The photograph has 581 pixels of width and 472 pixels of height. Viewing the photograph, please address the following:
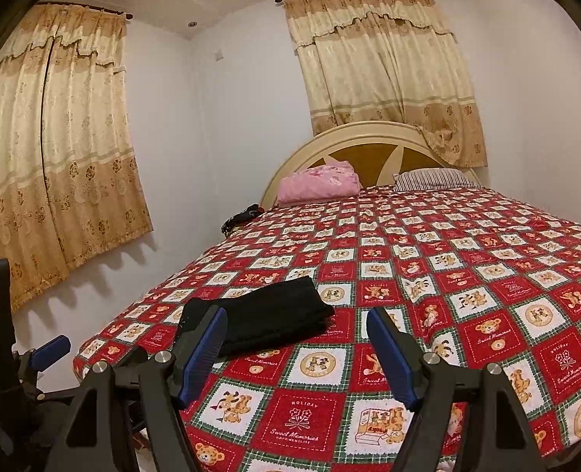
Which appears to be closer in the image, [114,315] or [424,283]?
[424,283]

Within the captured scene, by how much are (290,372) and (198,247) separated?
1.847m

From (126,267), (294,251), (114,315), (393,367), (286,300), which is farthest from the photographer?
(126,267)

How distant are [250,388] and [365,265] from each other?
0.395m

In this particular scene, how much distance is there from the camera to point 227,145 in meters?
2.086

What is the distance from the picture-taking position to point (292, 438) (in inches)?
7.41

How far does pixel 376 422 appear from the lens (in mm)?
186

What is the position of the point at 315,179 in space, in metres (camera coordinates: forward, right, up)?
(1.583, 0.167, 0.383)

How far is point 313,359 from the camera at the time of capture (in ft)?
1.018

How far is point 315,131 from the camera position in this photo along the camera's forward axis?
1833 millimetres

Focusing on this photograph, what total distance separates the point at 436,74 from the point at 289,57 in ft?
4.178

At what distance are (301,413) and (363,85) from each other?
2.075m

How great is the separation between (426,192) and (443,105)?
91.5 cm

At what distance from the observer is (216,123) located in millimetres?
2054

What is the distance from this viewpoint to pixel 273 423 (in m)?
0.213

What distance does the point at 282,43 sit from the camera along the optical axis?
1.665 m

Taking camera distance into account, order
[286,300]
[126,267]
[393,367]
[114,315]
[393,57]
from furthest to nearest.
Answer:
[393,57] → [126,267] → [114,315] → [286,300] → [393,367]

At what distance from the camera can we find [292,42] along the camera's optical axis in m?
1.636

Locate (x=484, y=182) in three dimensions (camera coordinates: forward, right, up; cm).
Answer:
(147.9, 162.9, 47.4)

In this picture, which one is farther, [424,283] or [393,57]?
[393,57]

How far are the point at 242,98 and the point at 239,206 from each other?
1.047 m

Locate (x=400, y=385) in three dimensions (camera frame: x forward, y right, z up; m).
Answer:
(0.071, 0.042, -0.057)

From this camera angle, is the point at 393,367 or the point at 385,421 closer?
the point at 393,367
